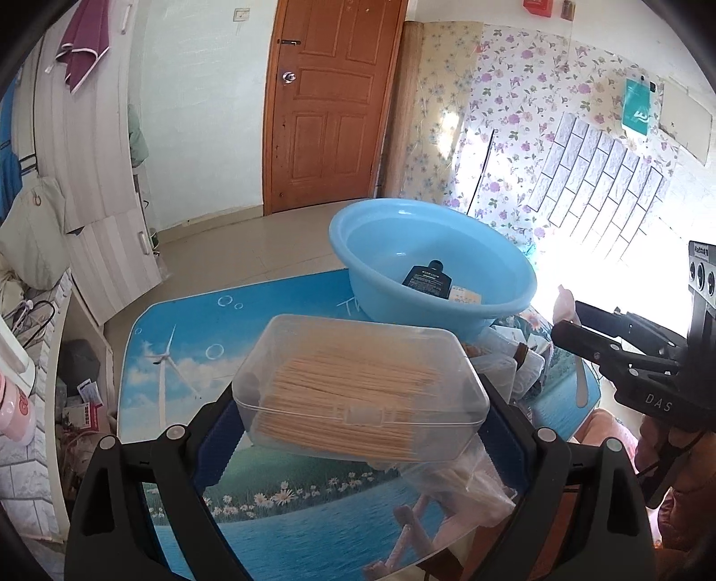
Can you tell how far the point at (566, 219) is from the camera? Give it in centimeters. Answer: Roughly 105.0 cm.
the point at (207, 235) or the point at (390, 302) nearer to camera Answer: The point at (390, 302).
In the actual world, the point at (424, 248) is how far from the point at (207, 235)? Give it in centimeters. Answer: Roughly 143.4 cm.
